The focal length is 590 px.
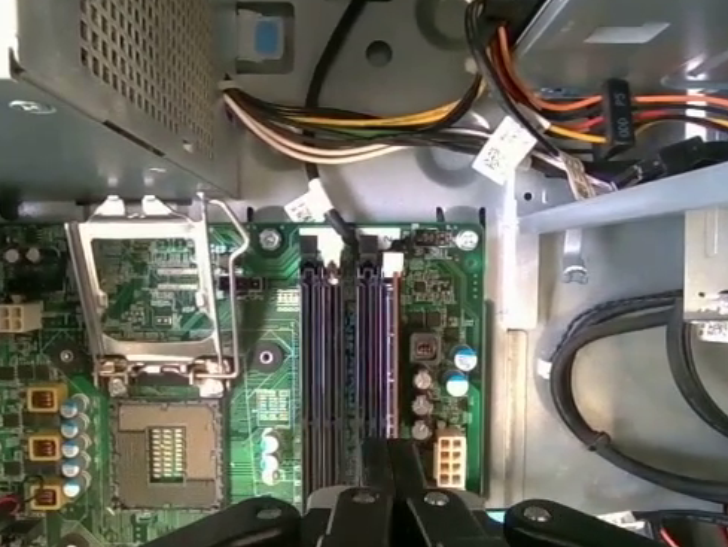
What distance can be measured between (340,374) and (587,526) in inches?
4.68

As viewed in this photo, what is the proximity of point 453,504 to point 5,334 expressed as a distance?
0.597ft

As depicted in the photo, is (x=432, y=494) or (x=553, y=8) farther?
(x=553, y=8)

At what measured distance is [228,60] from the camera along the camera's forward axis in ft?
0.685

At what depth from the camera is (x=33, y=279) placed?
0.212 meters

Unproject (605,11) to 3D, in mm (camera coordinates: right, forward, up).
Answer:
(59, 147, 64)

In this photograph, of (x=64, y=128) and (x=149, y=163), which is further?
(x=149, y=163)

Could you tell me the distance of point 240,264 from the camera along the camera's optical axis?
0.214 meters

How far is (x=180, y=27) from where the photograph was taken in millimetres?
151

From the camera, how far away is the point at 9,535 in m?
0.214

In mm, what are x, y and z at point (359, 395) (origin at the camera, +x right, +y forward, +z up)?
(-2, 213, -44)

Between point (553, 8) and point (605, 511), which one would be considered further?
point (605, 511)

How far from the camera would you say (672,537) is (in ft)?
0.750

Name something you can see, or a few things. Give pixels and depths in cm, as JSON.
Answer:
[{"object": "open processor socket", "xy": [168, 446], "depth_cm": 21.6}]

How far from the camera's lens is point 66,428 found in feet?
0.680

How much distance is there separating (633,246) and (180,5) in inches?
7.23

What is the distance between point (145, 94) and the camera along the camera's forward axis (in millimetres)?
122

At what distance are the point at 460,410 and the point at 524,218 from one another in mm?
74
